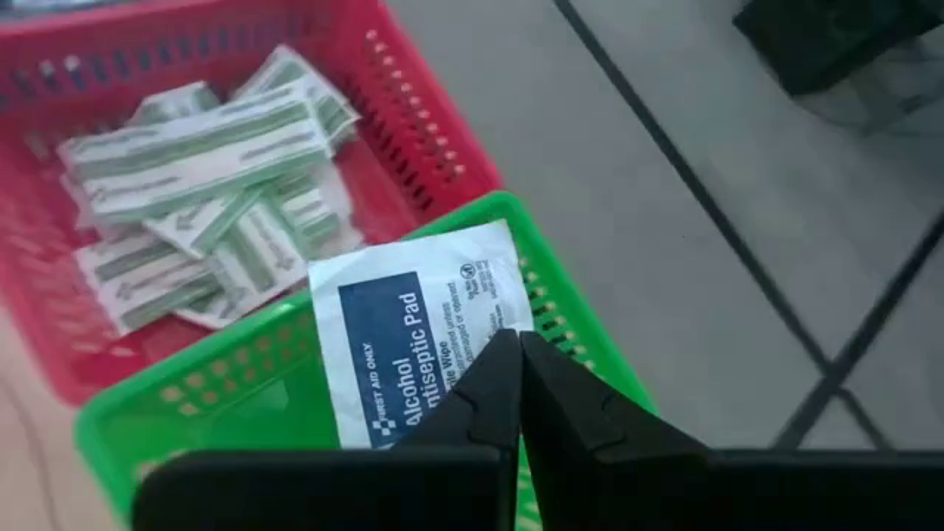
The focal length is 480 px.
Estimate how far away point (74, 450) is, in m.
0.158
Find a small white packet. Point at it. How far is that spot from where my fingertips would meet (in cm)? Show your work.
Where the fingertips would meet: pixel (518, 348), depth ≈ 10.9 cm
Small white packet: pixel (418, 297), depth ≈ 11.2 cm
Forward = object depth − fingertip depth = 11.2 − 10.9 = 0.3 cm
Right of the fingertips ≈ -2.3 cm
Down from the fingertips ≈ -1.1 cm
Distance = √(forward² + right² + down²) = √(0.3² + (-2.3)² + (-1.1)²) = 2.6 cm
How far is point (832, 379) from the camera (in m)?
1.641
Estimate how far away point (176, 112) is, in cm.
18.3
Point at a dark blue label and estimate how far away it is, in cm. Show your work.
Location: (398, 373)
Opposite edges: (354, 368), (435, 350)
Size in the image = √((435 − 354)² + (368 − 350)²) = 83 px
Physical size ≈ 1.8 cm
Distance from the camera = focal length × physical size ÷ size in the image = 480 × 1.8 ÷ 83 = 10.4 cm
